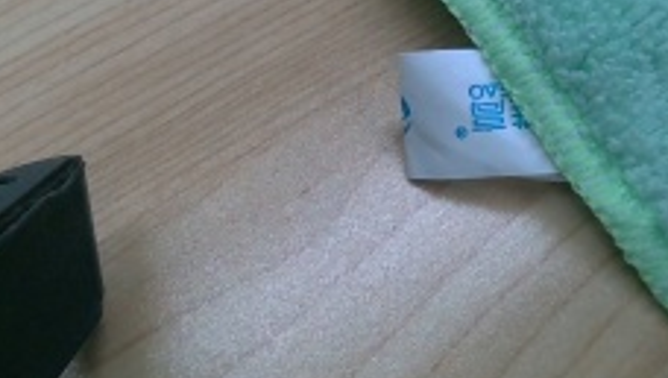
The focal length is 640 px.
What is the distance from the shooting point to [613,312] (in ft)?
0.311

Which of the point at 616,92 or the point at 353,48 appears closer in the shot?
the point at 616,92

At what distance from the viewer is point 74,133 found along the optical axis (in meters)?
0.112

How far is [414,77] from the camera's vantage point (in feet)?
0.307

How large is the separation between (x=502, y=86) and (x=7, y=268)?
0.221 ft

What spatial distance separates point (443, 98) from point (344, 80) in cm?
2.6

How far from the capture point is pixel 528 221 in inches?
3.99

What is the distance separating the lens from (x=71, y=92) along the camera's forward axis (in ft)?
0.377

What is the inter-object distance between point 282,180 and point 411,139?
0.022 meters

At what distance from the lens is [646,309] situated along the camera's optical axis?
0.302 ft

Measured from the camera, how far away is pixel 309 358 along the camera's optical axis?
0.311 feet

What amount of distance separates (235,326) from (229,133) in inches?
1.30

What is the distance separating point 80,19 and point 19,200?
0.195ft

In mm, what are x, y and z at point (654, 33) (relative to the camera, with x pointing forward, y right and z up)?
(90, 47, 23)

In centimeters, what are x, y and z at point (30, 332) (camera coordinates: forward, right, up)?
(7.3, -3.4, -1.6)

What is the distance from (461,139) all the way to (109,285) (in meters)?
0.059

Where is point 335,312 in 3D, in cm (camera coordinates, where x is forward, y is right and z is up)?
(9.7, 0.0, -1.9)

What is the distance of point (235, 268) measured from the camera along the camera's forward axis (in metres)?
0.101

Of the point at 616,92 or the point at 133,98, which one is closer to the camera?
the point at 616,92

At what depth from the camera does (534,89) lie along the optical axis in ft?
0.297

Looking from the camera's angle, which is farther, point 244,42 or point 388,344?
point 244,42
